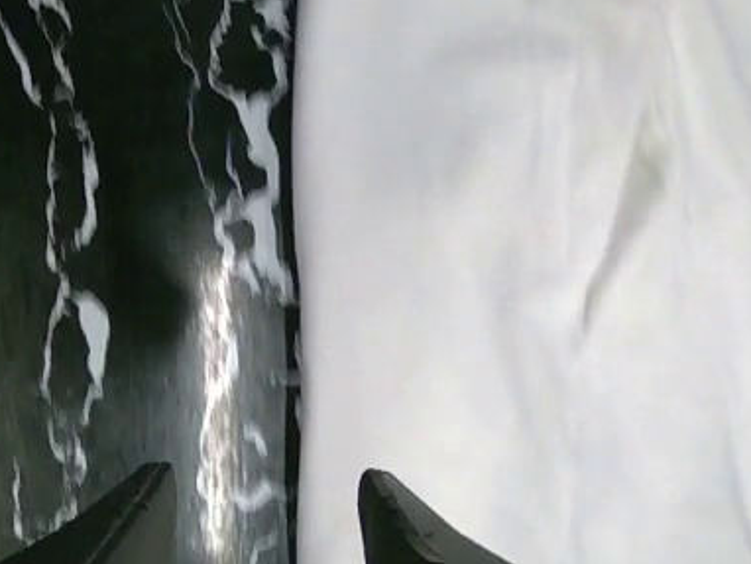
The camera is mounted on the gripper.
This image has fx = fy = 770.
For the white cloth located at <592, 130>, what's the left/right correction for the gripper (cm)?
Right 10.8 cm.

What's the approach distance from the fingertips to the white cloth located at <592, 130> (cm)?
Approximately 15.0 cm.

